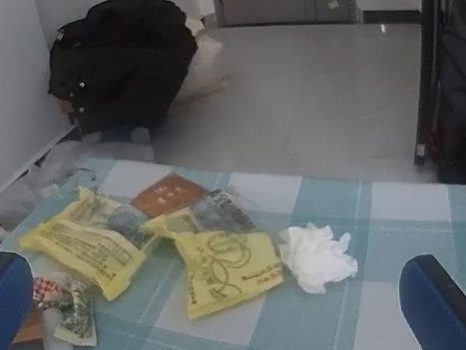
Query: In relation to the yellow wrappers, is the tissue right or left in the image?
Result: right
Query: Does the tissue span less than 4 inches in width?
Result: yes
